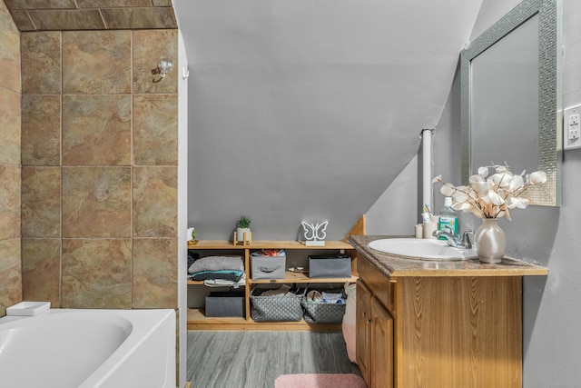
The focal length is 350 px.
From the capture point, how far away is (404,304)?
131 centimetres

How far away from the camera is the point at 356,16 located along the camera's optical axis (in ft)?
5.94

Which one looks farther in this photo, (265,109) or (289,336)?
(289,336)

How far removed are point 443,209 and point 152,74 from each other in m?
1.72

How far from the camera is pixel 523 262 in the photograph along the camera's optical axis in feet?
4.36

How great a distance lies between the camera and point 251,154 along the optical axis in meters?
2.46

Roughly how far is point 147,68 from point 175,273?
1049mm

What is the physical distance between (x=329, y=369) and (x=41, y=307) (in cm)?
164

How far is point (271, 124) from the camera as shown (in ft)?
7.50

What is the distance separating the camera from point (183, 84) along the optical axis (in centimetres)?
189

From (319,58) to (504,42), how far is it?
90 cm

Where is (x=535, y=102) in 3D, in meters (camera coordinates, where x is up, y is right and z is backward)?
(0.34, 0.91, -1.30)

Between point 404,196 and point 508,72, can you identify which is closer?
point 508,72

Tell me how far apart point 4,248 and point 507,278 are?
88.7 inches

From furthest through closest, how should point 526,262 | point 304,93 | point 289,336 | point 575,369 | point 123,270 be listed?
1. point 289,336
2. point 304,93
3. point 123,270
4. point 526,262
5. point 575,369

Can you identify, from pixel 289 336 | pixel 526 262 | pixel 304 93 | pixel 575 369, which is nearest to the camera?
pixel 575 369

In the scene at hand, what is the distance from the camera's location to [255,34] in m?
1.88

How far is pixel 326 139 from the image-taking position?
7.75 ft

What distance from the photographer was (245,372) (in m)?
2.18

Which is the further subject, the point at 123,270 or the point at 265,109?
the point at 265,109

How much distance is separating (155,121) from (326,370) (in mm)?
1771

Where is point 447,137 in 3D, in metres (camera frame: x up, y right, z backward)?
(0.33, 0.93, -2.08)

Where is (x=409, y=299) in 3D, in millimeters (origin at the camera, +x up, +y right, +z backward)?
(-394, 447, -1312)
